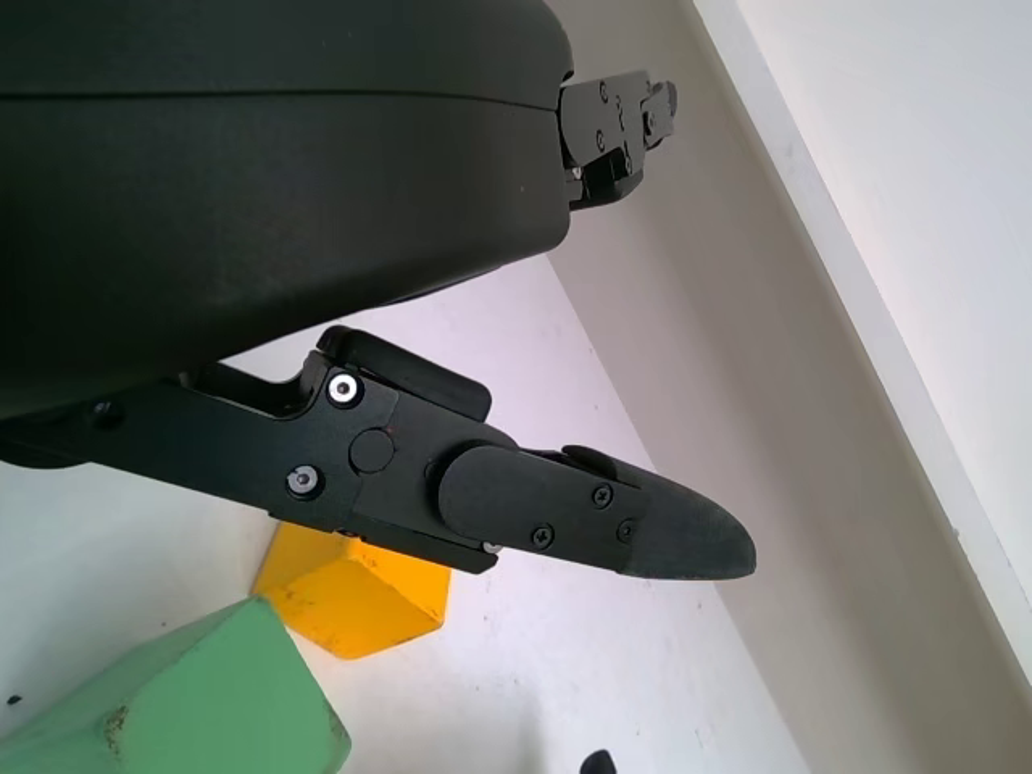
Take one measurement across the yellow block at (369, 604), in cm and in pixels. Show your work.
True size ~ 6.2 cm
Opposite edges: (262, 570), (438, 626)
Size in the image = sqrt((438 - 262)**2 + (626 - 570)**2) = 185 px
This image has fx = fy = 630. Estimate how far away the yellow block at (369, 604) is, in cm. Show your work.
Depth = focal length * true size / size in the image = 630 * 6.2 / 185 = 21.1 cm
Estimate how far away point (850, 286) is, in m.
0.455
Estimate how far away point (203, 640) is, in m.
0.134
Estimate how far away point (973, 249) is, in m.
0.495
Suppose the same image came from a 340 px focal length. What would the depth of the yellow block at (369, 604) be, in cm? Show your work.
Depth = focal length * true size / size in the image = 340 * 6.2 / 185 = 11.4 cm
